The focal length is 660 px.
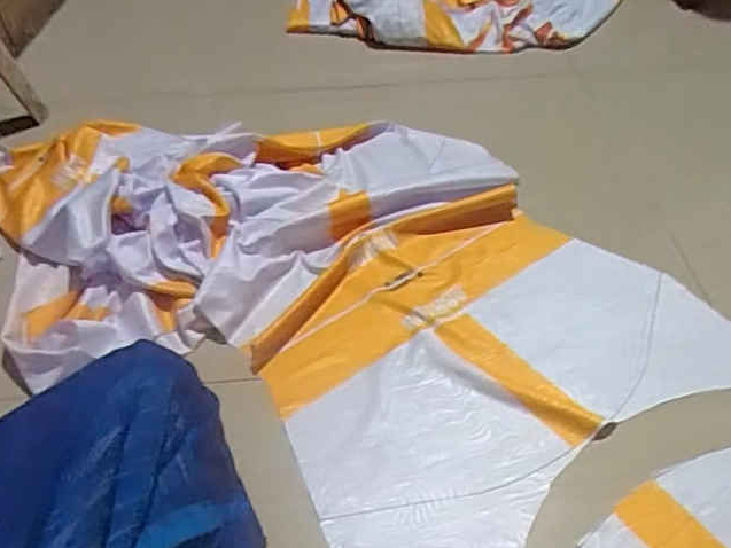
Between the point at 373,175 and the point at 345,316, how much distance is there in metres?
0.29

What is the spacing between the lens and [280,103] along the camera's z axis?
1.18 metres

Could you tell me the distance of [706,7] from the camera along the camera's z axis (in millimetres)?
1314

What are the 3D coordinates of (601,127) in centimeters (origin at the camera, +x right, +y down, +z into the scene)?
(43.9, -27.1, 120.4)

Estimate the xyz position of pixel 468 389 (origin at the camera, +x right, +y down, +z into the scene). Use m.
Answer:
(0.103, 0.114, 0.647)

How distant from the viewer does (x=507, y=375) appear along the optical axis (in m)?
0.65

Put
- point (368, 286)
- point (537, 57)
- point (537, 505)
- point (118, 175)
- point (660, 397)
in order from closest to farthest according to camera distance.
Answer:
point (537, 505) < point (660, 397) < point (368, 286) < point (118, 175) < point (537, 57)

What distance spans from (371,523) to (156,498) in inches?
7.36

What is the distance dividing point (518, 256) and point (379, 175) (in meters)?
0.26

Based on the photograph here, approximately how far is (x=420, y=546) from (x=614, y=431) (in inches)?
8.26

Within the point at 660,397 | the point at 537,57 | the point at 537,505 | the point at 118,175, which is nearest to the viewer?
the point at 537,505

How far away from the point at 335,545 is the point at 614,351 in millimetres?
339

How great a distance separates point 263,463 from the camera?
0.61 metres

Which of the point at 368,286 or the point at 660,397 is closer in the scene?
the point at 660,397

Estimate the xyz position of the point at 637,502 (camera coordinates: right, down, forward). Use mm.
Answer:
(232, 195, 544)

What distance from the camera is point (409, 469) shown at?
590 mm

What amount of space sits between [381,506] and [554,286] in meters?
0.33

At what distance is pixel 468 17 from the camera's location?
1331mm

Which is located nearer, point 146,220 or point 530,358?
point 530,358

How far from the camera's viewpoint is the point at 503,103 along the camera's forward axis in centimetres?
121.1

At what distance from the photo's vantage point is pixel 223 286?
72.9 cm

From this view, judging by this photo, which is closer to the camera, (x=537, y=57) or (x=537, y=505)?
(x=537, y=505)

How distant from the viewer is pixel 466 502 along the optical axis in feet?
1.84
